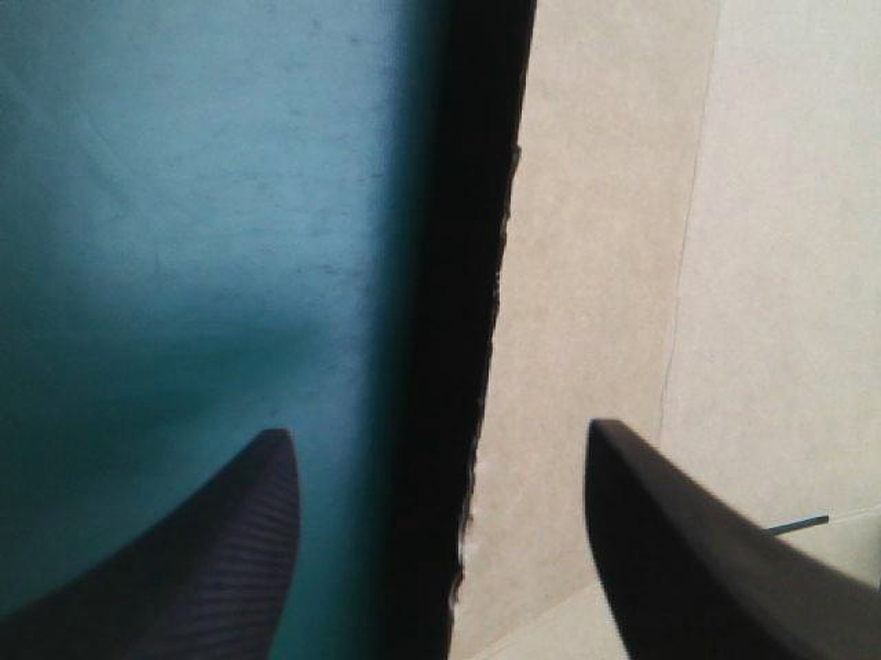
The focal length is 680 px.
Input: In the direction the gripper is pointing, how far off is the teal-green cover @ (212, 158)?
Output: 0.034 m
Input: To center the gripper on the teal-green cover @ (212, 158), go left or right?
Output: Left
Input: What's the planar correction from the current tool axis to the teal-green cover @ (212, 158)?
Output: Left 0.045 m, then up 0.050 m
